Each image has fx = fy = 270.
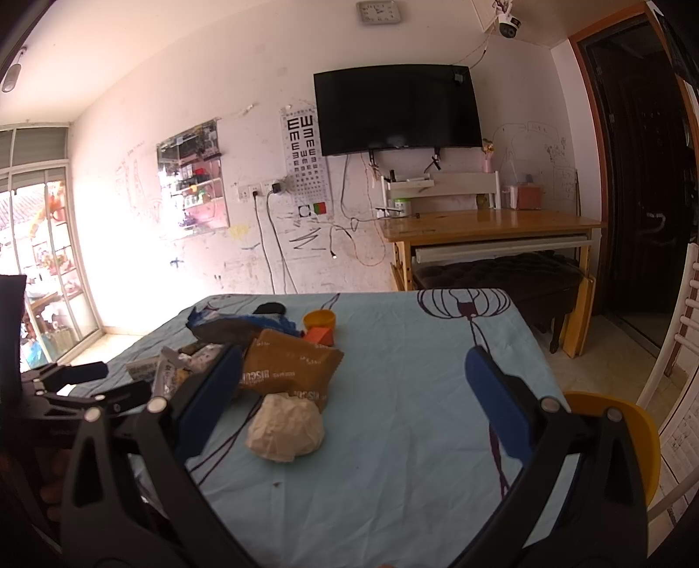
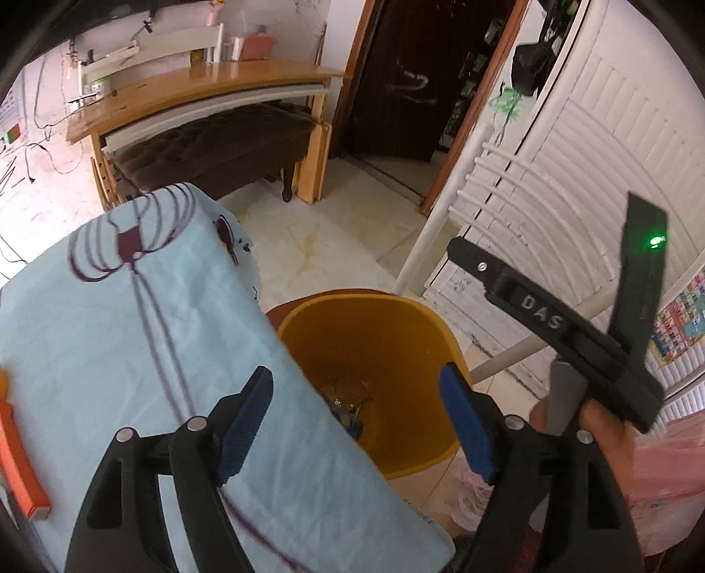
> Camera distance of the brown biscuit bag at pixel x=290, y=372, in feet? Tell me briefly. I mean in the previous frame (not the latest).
0.7 feet.
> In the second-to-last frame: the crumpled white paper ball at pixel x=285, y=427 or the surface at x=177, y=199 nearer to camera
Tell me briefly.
Going with the crumpled white paper ball at pixel x=285, y=427.
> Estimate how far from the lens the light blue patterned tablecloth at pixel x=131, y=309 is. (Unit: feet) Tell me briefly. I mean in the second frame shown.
0.5 feet or so.
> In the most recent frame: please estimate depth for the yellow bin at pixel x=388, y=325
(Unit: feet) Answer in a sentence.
The depth is 1.2 feet.
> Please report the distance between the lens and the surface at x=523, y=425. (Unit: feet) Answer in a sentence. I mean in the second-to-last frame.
I'd estimate 0.2 feet.
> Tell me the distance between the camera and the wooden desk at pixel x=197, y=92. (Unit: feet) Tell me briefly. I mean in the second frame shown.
1.7 feet, roughly.
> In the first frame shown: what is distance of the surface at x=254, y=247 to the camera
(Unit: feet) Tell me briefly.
Maybe 5.5 feet.
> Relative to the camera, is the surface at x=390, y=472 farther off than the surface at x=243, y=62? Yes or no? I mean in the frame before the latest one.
no
